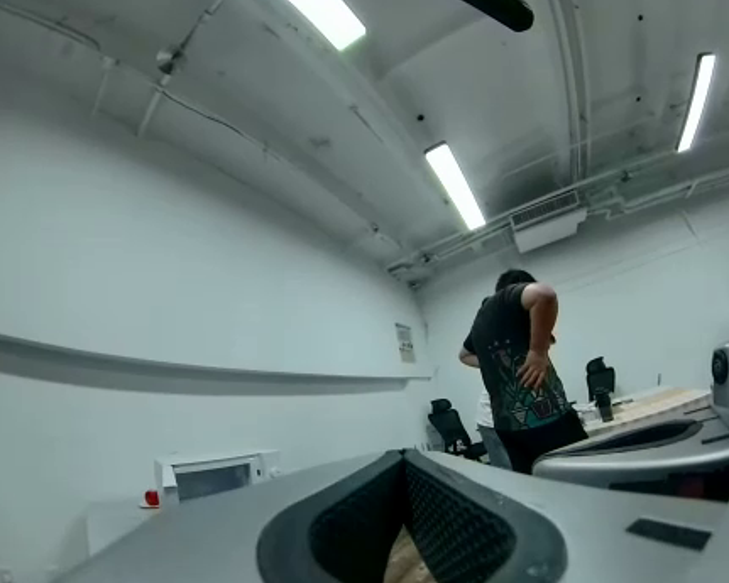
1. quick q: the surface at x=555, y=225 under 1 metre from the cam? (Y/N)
N
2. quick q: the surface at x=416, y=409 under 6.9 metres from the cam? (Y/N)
Y
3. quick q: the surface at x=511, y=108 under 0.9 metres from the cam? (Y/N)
N
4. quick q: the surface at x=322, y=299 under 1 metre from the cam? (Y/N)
N
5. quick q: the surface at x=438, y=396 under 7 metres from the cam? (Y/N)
Y
